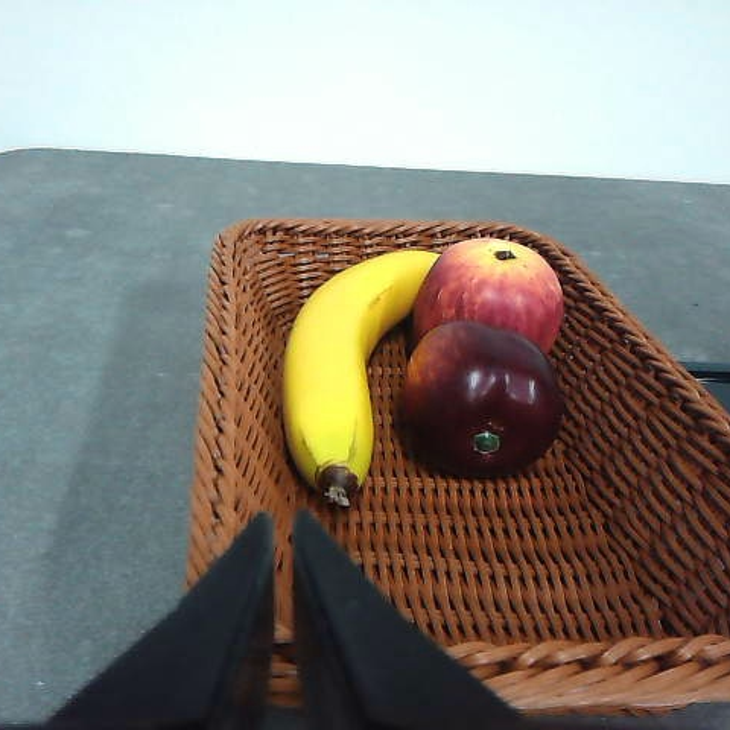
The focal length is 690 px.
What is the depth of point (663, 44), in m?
0.649
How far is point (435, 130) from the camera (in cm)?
69.1
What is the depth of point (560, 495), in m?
0.294
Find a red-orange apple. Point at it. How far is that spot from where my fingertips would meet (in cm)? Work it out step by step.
Where the fingertips would meet: at (289, 531), depth: about 12.3 cm
Red-orange apple: at (488, 291), depth: about 31.8 cm
Forward = object depth - fingertip depth = 31.8 - 12.3 = 19.5 cm
Right of the fingertips: about 9.3 cm
Down from the fingertips: about -6.4 cm
Total distance = sqrt(forward^2 + right^2 + down^2) = sqrt(19.5^2 + 9.3^2 + (-6.4)^2) = 22.5 cm
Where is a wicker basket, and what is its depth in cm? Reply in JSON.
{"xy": [228, 396], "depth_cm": 25.5}
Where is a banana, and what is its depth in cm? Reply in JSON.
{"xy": [341, 373], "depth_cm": 29.6}
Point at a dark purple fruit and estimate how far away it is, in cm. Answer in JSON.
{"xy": [481, 399], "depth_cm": 27.2}
